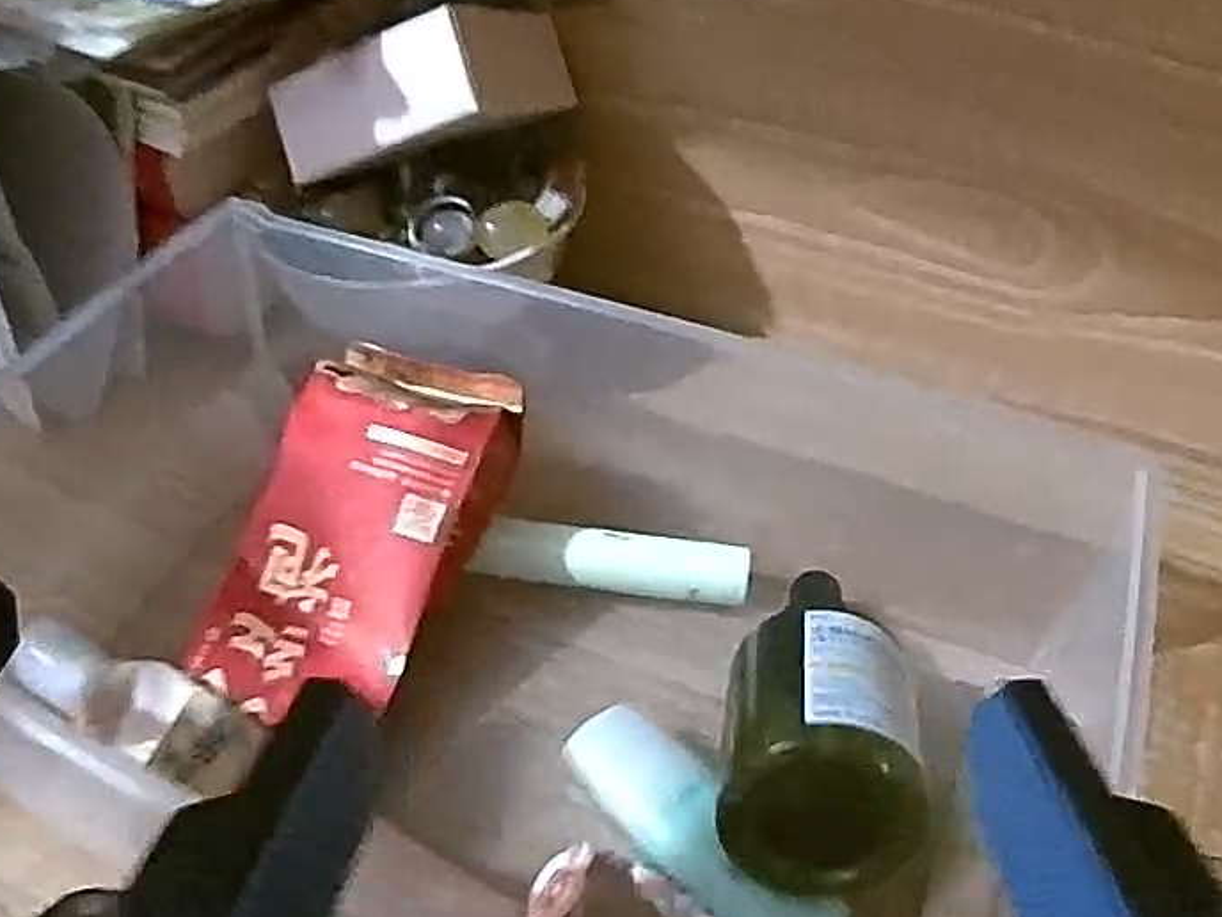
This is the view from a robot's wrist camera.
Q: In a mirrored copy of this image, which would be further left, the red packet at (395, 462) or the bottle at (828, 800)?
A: the bottle
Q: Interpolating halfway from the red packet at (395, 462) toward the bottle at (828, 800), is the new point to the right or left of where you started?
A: right
